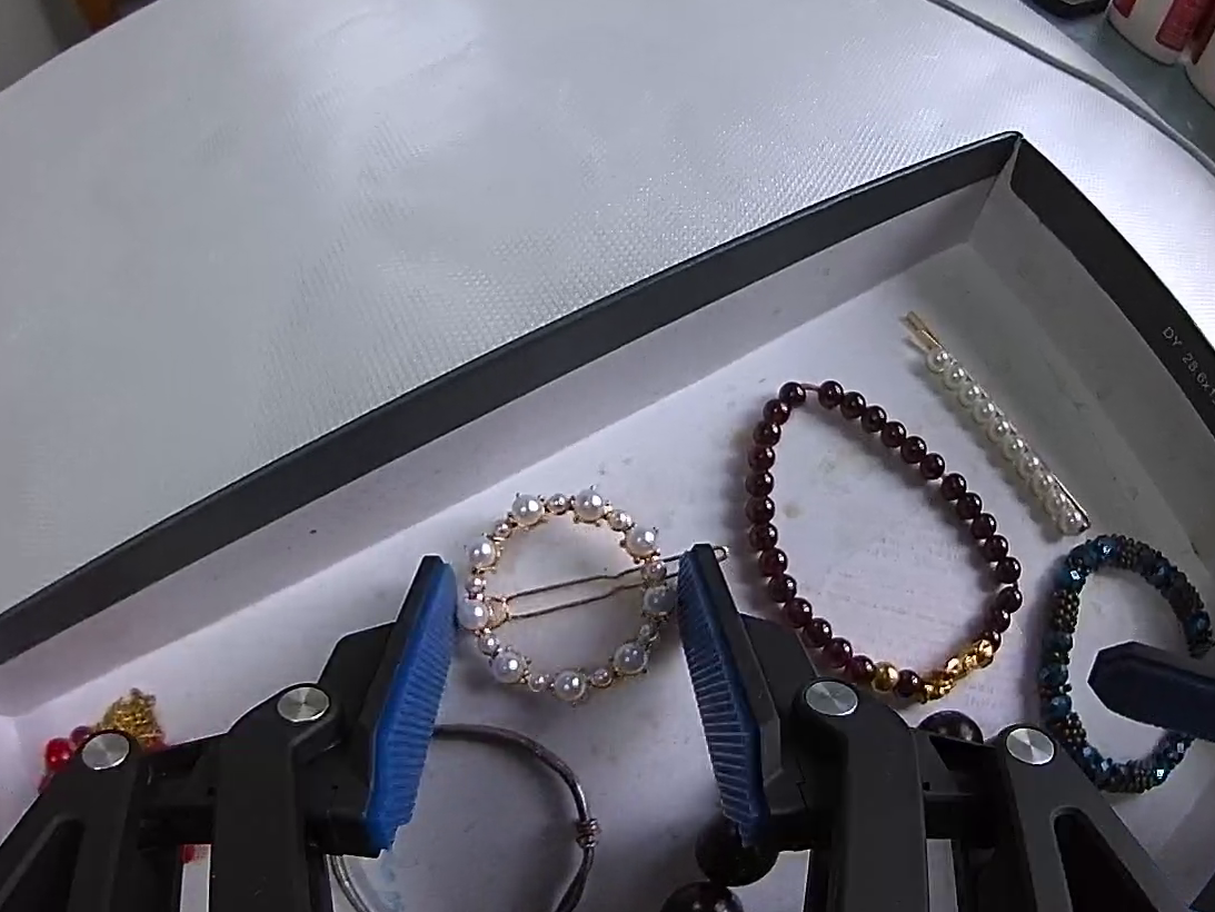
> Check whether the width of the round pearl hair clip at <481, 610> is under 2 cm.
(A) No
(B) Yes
A
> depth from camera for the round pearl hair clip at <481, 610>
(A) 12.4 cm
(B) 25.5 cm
A
